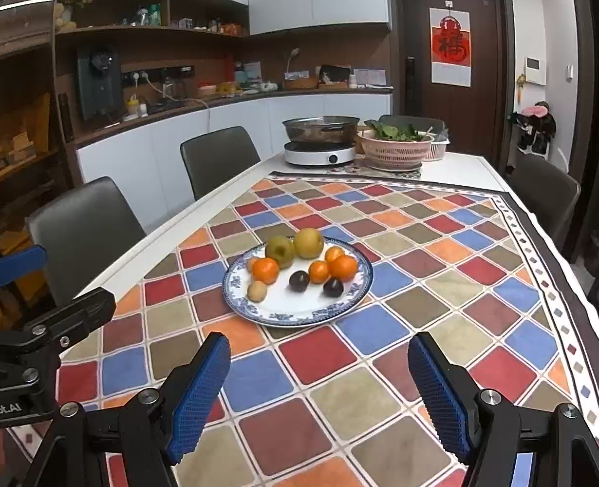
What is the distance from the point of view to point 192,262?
51.2 cm

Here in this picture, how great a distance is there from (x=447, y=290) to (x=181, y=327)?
374 millimetres

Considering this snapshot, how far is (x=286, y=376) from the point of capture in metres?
0.30

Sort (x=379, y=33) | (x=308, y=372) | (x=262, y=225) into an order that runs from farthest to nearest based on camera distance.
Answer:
(x=379, y=33), (x=262, y=225), (x=308, y=372)

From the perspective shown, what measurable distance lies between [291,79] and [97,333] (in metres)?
2.29

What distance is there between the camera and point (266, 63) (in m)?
2.18

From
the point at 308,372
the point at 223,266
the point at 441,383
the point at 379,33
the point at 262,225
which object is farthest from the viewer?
the point at 379,33

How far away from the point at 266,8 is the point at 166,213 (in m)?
1.66

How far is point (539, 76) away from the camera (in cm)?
145.6

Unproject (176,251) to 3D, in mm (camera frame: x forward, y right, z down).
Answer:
(554, -241, 14)

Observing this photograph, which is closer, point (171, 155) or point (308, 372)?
point (308, 372)

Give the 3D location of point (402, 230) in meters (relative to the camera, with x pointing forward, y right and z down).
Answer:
(0.556, 0.199, -0.026)

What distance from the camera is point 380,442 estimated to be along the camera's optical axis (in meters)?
0.22

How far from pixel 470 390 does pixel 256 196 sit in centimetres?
74.0

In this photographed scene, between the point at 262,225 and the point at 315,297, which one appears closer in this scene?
the point at 315,297

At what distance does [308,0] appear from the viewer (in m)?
1.59

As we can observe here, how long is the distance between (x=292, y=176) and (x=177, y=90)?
1243 mm

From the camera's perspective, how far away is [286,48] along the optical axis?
2063mm

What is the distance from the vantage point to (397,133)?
0.95 metres

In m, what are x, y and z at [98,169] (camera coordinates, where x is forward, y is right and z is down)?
(0.916, -0.753, -0.280)

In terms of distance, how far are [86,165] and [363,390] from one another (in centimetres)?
111.1

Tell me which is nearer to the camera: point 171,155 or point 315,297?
point 315,297

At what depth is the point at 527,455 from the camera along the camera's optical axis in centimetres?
16.4
